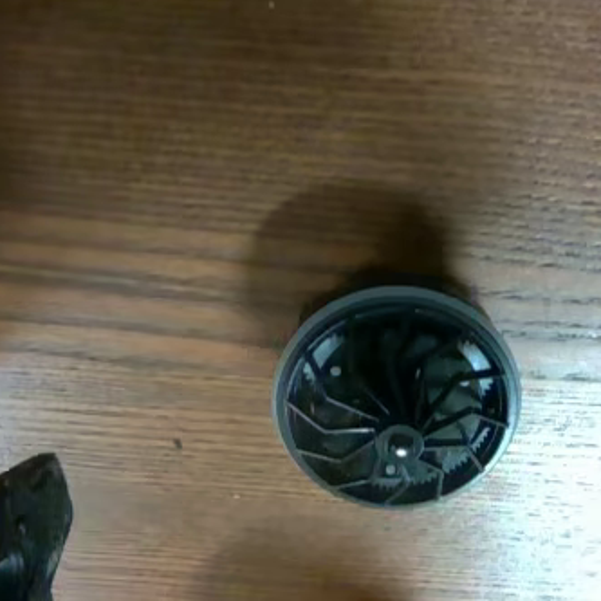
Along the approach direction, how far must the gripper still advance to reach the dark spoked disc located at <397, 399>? 2.6 centimetres
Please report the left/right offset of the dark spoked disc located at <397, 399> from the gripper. 1.0 centimetres right
